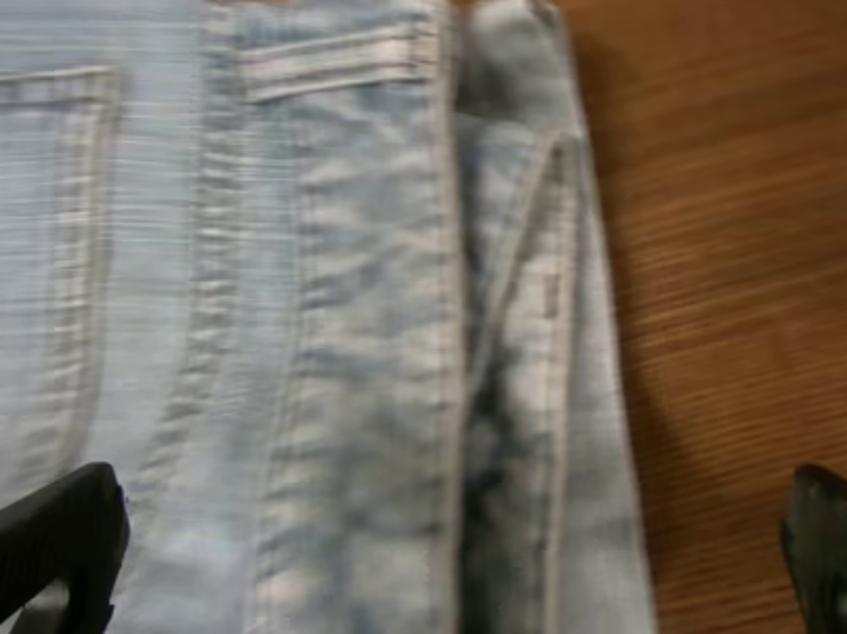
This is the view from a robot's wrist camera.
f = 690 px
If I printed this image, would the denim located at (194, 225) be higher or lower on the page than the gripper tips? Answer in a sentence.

In the image, the denim located at (194, 225) appears higher than the gripper tips.

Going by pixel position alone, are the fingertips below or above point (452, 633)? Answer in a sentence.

In the image, the fingertips are above point (452, 633).

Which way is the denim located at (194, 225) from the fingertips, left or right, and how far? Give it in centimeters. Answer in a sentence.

The side offset from the fingertips to the denim located at (194, 225) works out to 8.1 cm to the left.

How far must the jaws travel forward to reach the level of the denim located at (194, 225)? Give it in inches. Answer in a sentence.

To be level with the denim located at (194, 225), the gripper must still advance 4.8 in.

